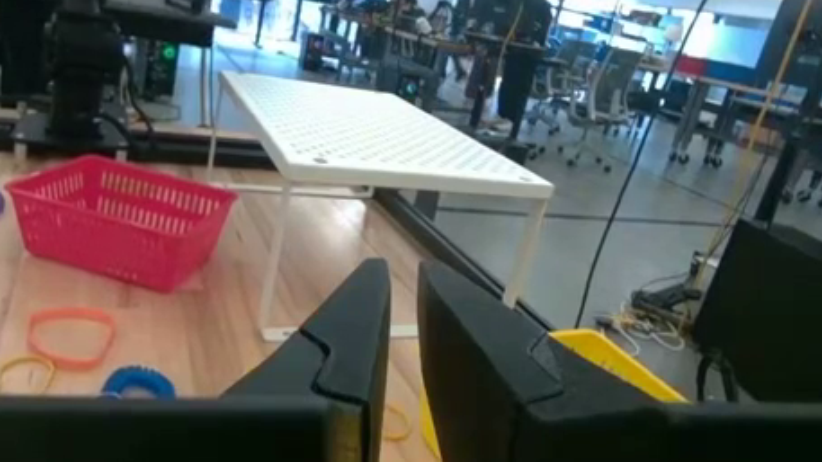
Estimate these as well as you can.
the red basket at (116, 220) camera distance: 44cm
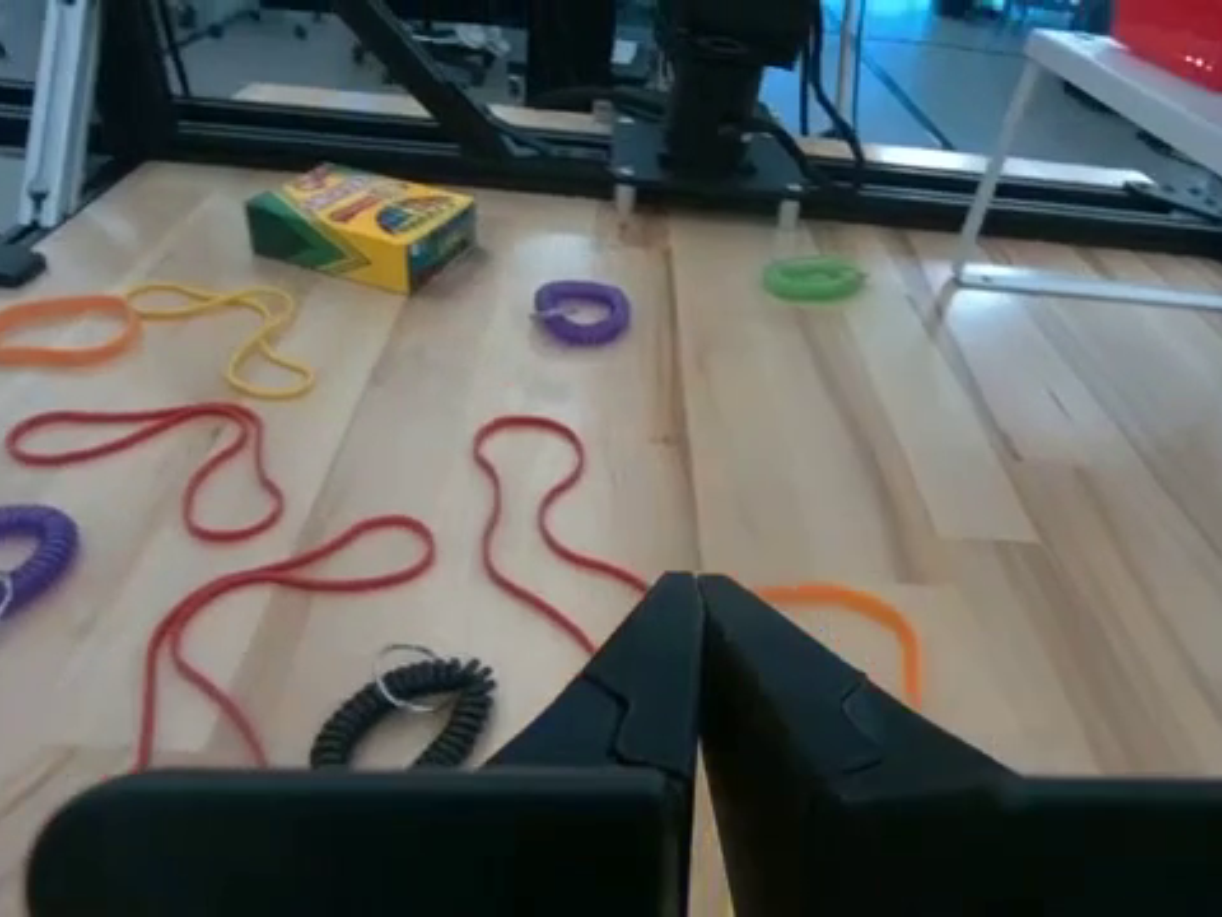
the yellow-and-green crayon box at (367, 227) camera distance: 41cm
